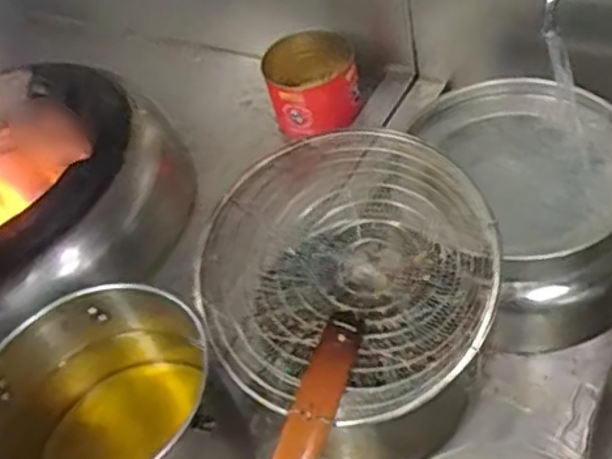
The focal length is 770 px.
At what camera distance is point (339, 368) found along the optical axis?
0.759m

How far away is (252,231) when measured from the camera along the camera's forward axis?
2.870 feet

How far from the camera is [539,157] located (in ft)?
3.159

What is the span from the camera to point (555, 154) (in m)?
0.955

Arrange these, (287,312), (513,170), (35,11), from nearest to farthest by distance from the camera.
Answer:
1. (287,312)
2. (513,170)
3. (35,11)

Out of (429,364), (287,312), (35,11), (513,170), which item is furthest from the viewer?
(35,11)

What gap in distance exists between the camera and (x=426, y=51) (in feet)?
4.096

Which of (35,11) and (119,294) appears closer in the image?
(119,294)

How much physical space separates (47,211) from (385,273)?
1.684 feet

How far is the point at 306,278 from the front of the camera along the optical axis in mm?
857

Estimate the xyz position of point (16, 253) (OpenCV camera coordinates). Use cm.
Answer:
(-38.0, 3.2, 107.9)

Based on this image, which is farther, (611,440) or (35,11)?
(35,11)

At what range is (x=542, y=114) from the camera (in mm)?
984

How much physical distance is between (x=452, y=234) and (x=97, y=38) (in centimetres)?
107.3

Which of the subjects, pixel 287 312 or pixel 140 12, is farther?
pixel 140 12

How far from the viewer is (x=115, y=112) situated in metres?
1.170

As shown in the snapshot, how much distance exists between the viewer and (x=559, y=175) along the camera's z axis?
95.1 cm

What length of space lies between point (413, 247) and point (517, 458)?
0.802 ft

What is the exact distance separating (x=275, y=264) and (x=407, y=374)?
20.4 centimetres

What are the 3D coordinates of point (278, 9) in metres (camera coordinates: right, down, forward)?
(-0.057, -0.477, 1.684)

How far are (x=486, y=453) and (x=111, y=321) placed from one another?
43.2 centimetres

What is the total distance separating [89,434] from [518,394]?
494 millimetres

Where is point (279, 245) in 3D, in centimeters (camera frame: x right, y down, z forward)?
(-2.8, 1.8, 88.1)
